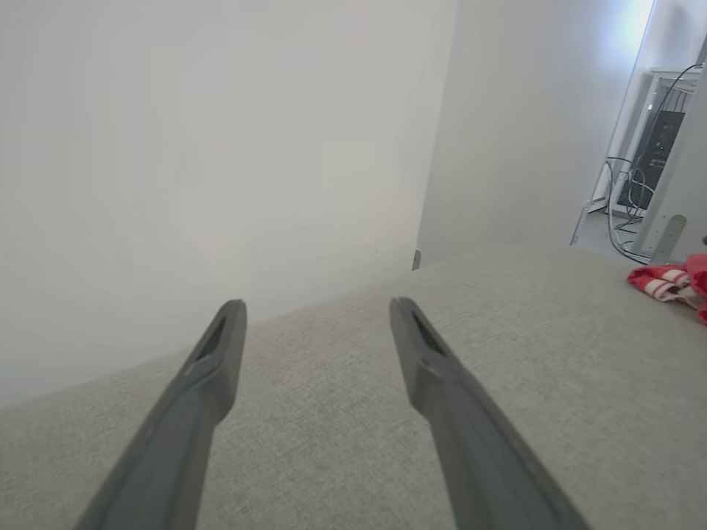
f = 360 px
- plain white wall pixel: [145, 148]
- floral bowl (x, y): floral bowl not found
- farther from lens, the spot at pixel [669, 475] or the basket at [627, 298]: no basket in this image
